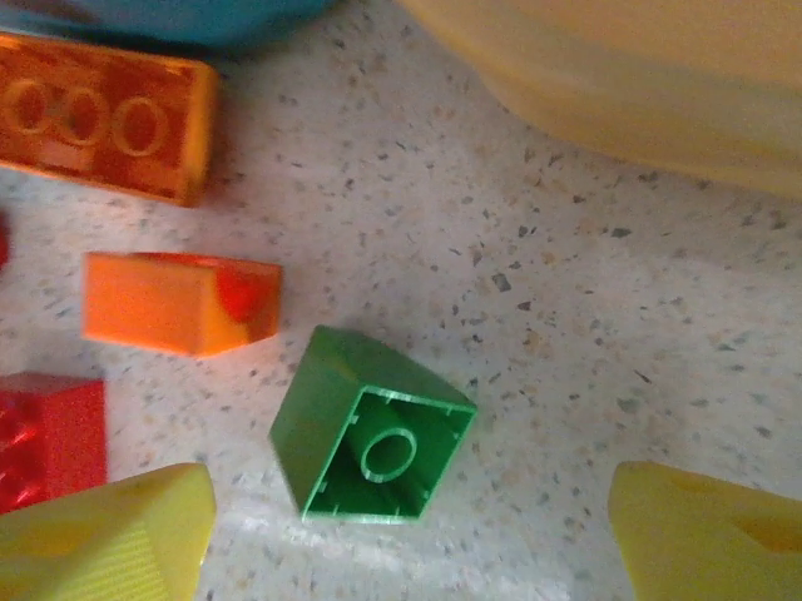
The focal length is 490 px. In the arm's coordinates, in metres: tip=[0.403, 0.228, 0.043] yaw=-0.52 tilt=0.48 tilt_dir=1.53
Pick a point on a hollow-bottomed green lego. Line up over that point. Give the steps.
Hollow-bottomed green lego: pixel (369, 431)
Going straight down, the gripper lands at: (429, 454)
Gap right in the picture ≈ -0.011 m
Gap up in the picture ≈ 0.007 m
Picture right, in the arm's axes = (cos(yaw), sin(yaw)) = (cos(-0.52), sin(-0.52)) = (0.868, -0.497)
Picture up, in the arm's axes = (-sin(yaw), cos(yaw)) = (0.497, 0.868)
Move = gap right × picture right + gap up × picture up = -0.011 × (0.868, -0.497) + 0.007 × (0.497, 0.868) = (-0.006, 0.012) m
Goal = tip + move = (0.403, 0.228) + (-0.006, 0.012) = (0.397, 0.240) m
Length of the move = √((-0.006)² + 0.012²) = 0.013 m
Lined up already (within 0.02 m)? 0.013 < 0.02, so yes
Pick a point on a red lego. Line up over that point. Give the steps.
Red lego: pixel (52, 413)
Going straight down, the gripper lands at: (429, 454)
Gap right in the picture ≈ -0.102 m
Gap up in the picture ≈ 0.005 m
Picture right, in the arm's axes = (cos(yaw), sin(yaw)) = (cos(-0.52), sin(-0.52)) = (0.868, -0.497)
Picture up, in the arm's axes = (-sin(yaw), cos(yaw)) = (0.497, 0.868)
Move = gap right × picture right + gap up × picture up = -0.102 × (0.868, -0.497) + 0.005 × (0.497, 0.868) = (-0.086, 0.055) m
Goal = tip + move = (0.403, 0.228) + (-0.086, 0.055) = (0.317, 0.283) m
Length of the move = √((-0.086)² + 0.055²) = 0.102 m
Lined up already (within 0.02 m)? 0.102 ≥ 0.02, so no
